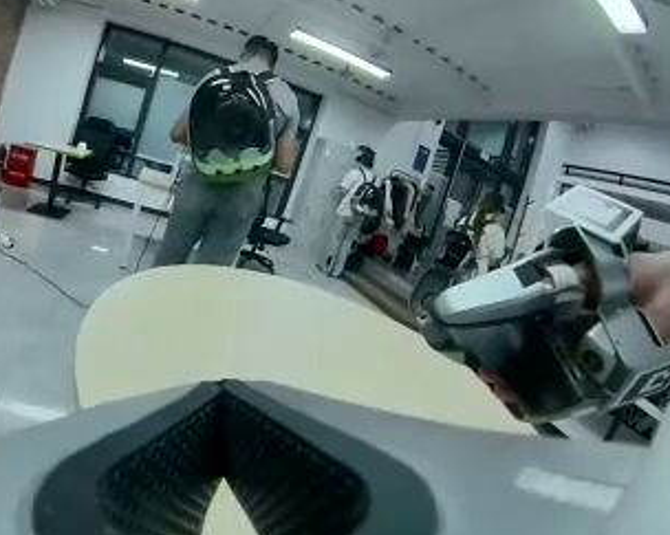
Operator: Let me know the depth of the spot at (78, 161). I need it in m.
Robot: 3.183 metres.
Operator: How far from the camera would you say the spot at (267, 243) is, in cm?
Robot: 357.4 centimetres.
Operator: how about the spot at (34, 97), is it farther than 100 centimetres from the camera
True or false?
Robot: True.
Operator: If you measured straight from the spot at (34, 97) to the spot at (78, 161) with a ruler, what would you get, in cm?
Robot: 133.5 centimetres.
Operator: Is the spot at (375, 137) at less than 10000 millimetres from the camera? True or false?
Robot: True.
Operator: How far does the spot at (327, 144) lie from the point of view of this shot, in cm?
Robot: 473.1 centimetres.
